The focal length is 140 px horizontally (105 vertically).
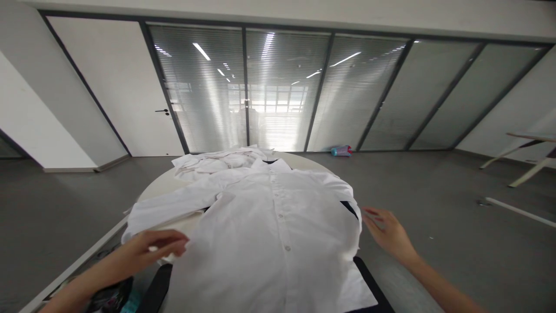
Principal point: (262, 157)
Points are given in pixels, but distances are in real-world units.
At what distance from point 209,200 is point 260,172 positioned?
25.3 cm

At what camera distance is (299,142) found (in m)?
2.59

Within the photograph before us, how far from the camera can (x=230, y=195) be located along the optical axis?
47.9 centimetres

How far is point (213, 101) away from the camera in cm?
348.6

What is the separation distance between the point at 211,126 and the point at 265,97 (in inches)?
120.08

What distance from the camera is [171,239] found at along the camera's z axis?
0.844 ft

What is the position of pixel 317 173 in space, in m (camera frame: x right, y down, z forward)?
(0.243, 0.096, 0.605)

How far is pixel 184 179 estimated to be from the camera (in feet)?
1.97

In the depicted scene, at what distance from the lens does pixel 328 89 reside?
2181 millimetres

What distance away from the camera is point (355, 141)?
245.3 centimetres

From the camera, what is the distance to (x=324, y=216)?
1.281ft

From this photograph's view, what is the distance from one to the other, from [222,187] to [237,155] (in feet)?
0.92

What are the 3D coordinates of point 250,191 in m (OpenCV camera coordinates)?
(-0.041, 0.168, 0.504)

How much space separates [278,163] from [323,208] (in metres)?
0.32

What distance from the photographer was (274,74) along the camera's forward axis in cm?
423.1

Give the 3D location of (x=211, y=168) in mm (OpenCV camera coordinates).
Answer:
(-240, 75, 650)
